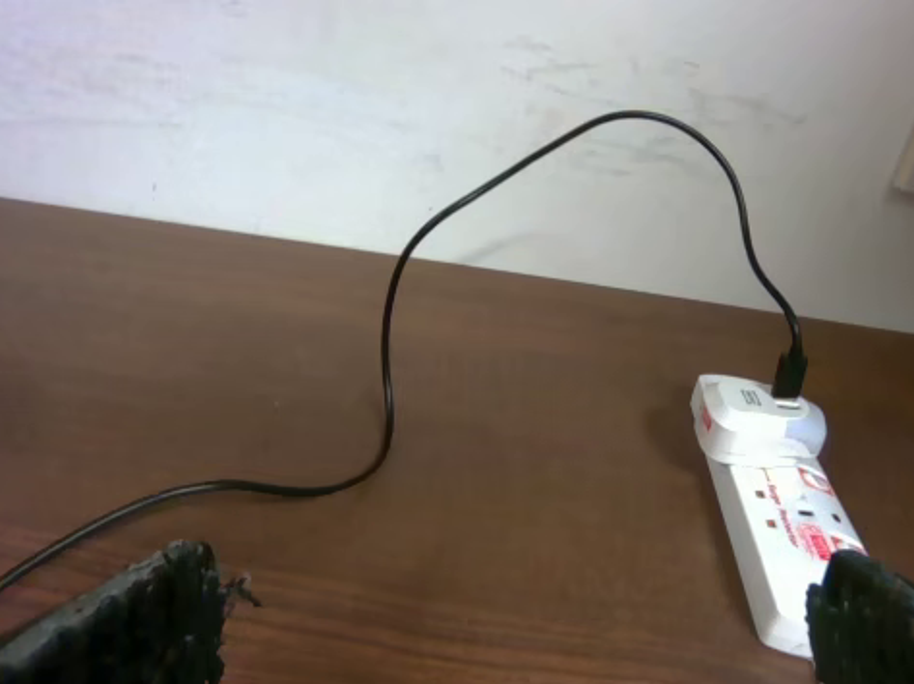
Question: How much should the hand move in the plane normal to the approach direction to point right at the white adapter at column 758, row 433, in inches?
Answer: The gripper should go 5.2 inches to the right and 4.8 inches down.

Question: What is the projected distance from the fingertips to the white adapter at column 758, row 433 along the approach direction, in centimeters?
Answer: Something like 23.4 centimeters.

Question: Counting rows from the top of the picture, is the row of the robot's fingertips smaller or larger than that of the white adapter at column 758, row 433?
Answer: The row number is larger for the robot's fingertips.

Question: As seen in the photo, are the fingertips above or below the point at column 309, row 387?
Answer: The fingertips appear below the point at column 309, row 387 in the photo.

